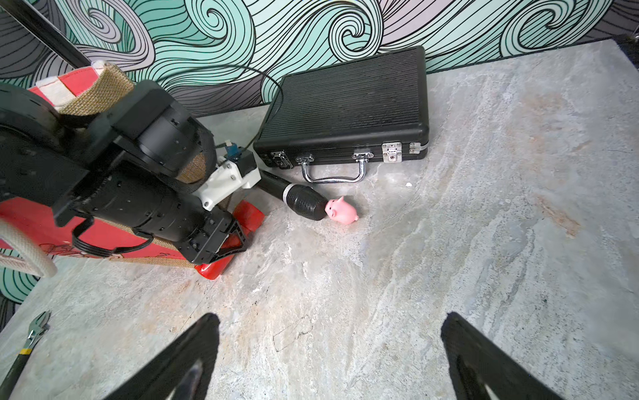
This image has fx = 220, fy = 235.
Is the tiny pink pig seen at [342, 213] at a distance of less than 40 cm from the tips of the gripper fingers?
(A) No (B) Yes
B
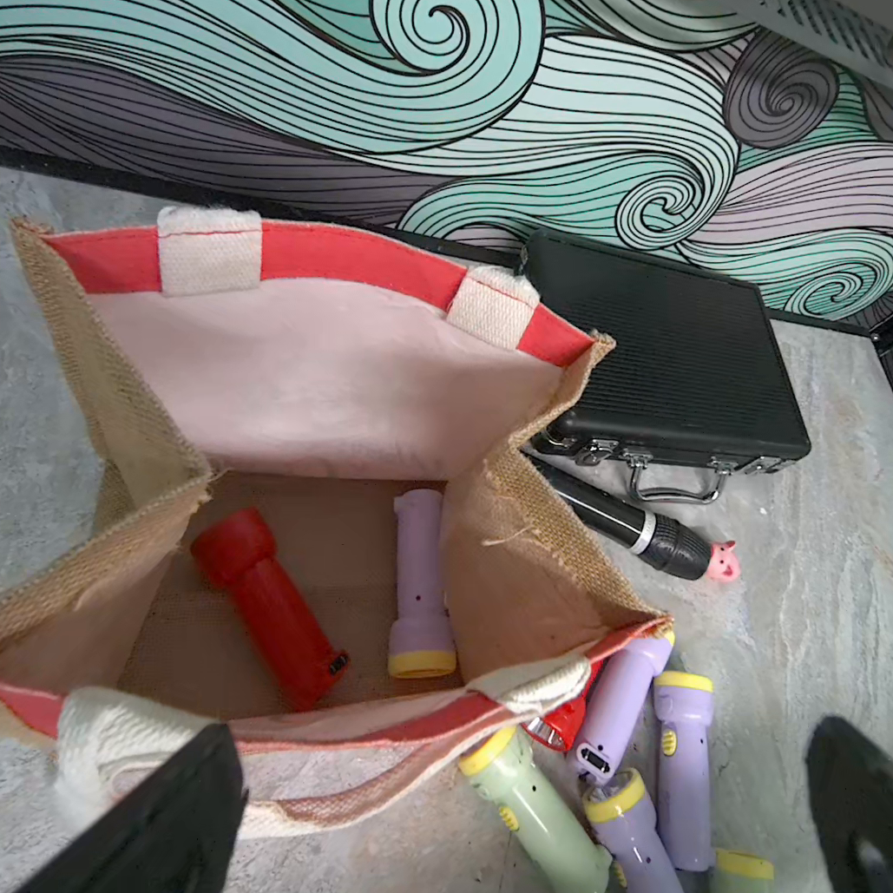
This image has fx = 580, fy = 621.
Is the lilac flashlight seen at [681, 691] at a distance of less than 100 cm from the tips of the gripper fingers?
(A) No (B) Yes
B
